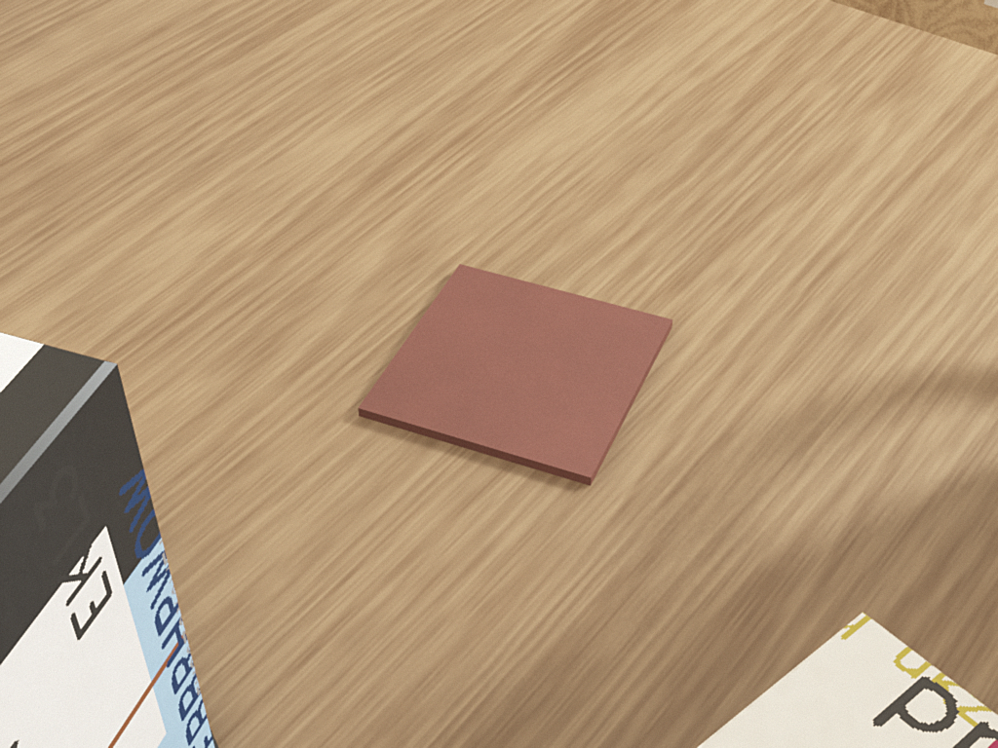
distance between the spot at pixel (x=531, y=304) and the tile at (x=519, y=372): 1.0 in
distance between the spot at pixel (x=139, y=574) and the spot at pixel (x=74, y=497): 0.8 in
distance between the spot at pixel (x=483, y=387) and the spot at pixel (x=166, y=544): 3.1 in
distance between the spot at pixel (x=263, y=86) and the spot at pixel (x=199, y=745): 11.1 in
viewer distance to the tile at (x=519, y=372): 13.5 in
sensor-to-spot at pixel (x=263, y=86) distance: 17.3 in
